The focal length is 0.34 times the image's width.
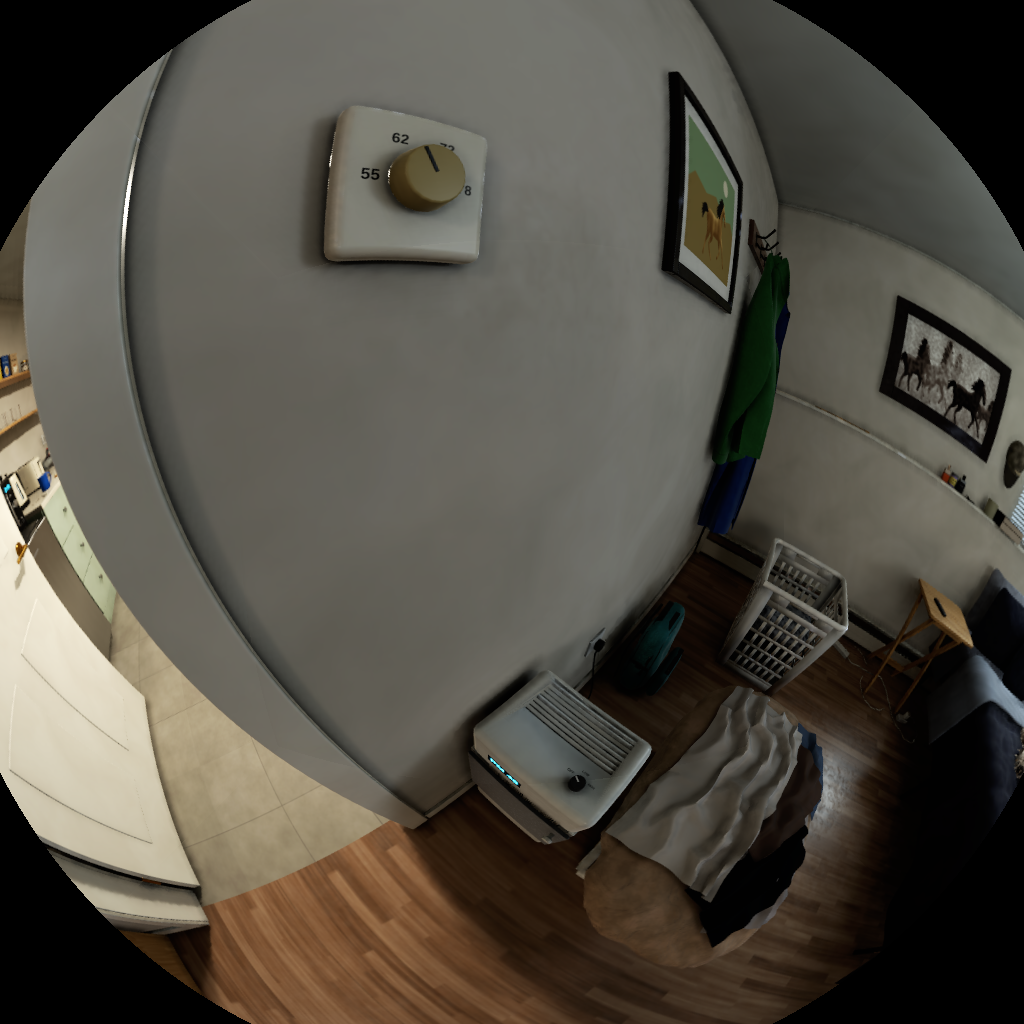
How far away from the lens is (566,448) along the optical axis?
0.425 meters

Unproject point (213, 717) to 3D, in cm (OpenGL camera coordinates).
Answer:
(-127.8, -88.0, -89.8)

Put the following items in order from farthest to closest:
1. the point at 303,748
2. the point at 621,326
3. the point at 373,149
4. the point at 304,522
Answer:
the point at 621,326
the point at 303,748
the point at 304,522
the point at 373,149

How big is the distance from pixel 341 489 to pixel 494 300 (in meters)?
0.194

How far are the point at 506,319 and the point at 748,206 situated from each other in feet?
3.776

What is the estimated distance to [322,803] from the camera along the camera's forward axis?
77.0cm

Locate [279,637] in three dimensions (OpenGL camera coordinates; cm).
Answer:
(-19.8, -10.7, -23.5)

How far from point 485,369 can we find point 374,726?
463mm

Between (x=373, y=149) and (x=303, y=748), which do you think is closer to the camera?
(x=373, y=149)

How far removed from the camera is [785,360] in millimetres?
1386

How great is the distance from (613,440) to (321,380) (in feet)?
1.408

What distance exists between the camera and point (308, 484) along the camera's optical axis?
0.211 meters

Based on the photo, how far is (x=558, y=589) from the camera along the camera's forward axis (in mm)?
611

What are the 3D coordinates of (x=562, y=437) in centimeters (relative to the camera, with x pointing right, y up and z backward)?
(6.1, 9.0, -40.8)

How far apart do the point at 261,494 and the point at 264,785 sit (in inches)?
54.41

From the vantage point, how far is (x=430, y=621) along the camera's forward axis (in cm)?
37.9

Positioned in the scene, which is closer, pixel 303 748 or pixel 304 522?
pixel 304 522

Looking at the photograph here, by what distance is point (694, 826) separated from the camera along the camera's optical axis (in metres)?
0.473

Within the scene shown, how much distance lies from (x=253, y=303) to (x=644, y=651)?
134.3 centimetres

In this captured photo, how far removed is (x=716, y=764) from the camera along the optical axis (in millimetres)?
606

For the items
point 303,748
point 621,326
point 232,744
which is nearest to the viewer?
point 303,748

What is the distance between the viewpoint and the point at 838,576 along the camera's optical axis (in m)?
1.112

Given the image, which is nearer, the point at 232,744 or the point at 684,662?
the point at 232,744
